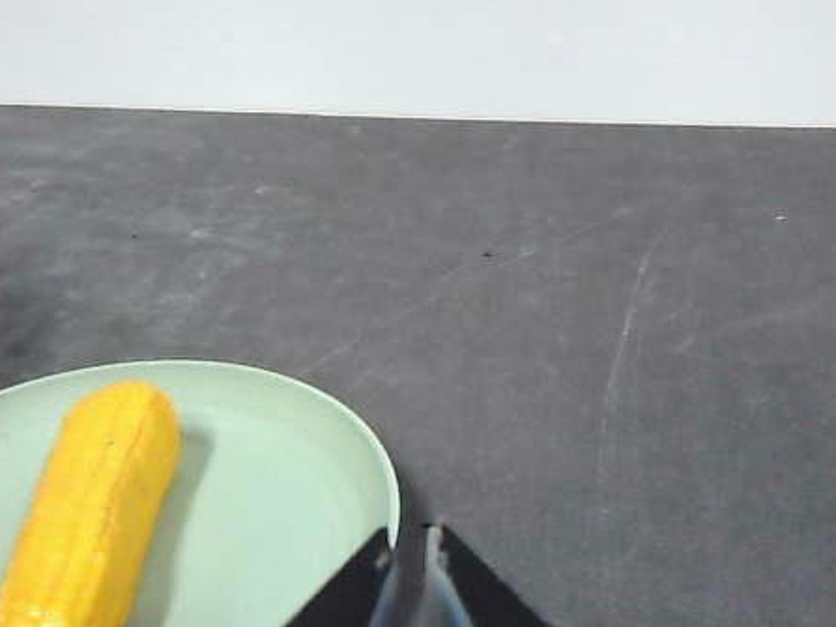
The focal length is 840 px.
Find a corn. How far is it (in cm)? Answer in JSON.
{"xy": [68, 588], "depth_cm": 24.4}
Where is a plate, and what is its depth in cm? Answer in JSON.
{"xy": [283, 485], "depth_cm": 32.6}
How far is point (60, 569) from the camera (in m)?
0.248
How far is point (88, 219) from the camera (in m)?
0.569
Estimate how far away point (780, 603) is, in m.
0.282
